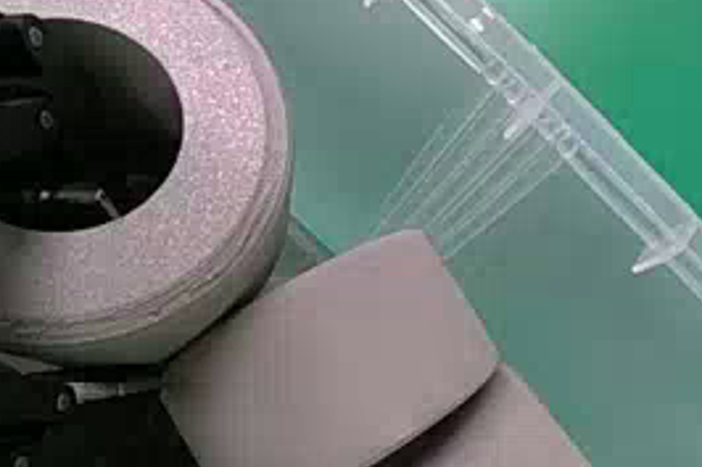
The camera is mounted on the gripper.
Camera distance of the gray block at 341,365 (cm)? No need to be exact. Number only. 14
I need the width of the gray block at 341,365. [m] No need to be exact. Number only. 0.05
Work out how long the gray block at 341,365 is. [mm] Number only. 86
